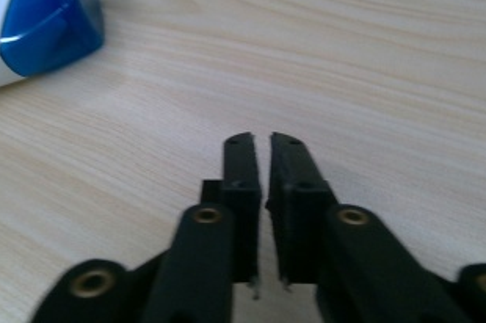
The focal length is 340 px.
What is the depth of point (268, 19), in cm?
17.0
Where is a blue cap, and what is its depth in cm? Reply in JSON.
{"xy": [52, 32], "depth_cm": 14.9}
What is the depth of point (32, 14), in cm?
14.5
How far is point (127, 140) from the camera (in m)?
0.145
